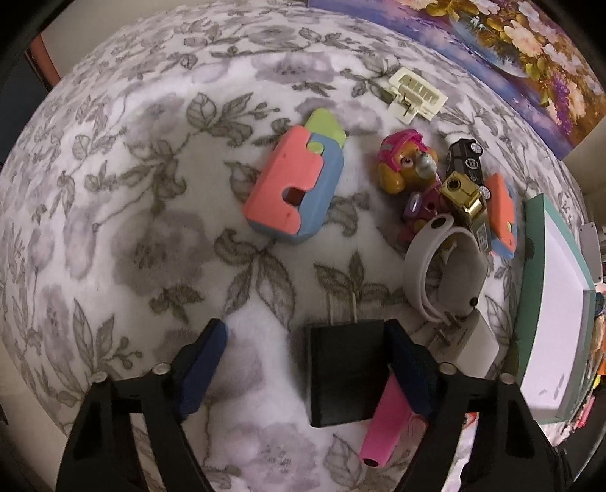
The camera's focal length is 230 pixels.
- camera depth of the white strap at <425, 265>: 106mm
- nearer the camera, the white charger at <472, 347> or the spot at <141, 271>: The white charger at <472, 347>
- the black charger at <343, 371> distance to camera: 95mm
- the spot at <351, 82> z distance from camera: 166mm
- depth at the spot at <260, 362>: 118mm
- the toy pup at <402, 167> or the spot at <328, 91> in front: The toy pup at <402, 167>
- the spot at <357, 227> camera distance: 138mm
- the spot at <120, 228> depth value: 123mm
